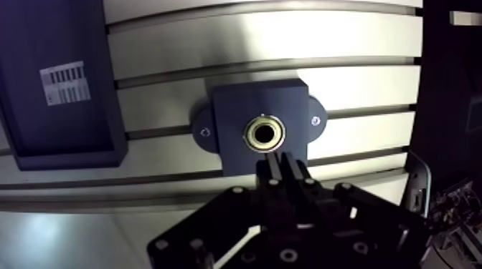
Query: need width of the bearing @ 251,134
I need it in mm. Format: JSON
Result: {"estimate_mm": 33}
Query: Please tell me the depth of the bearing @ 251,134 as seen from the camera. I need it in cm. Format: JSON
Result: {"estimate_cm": 22.0}
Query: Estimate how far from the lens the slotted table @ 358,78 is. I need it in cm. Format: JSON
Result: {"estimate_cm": 22.7}
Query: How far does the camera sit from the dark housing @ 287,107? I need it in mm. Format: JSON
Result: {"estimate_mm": 212}
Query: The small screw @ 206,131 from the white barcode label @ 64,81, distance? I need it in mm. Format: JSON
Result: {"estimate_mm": 138}
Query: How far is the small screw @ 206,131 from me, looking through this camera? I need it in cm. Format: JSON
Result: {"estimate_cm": 23.6}
